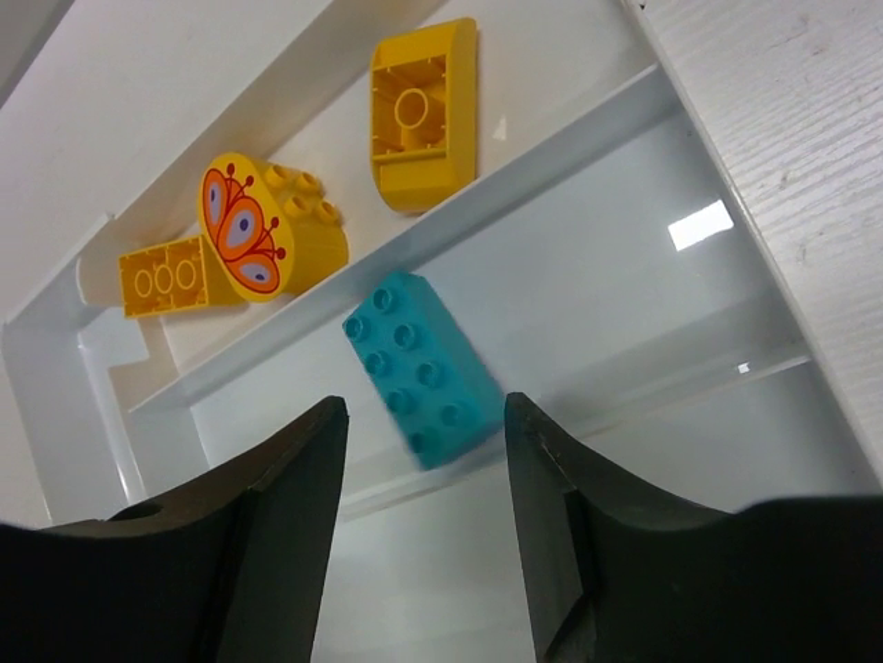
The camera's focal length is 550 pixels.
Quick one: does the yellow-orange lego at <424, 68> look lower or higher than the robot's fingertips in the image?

Higher.

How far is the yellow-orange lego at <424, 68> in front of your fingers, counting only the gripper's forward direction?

3.9 in.

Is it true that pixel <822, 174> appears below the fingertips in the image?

No.

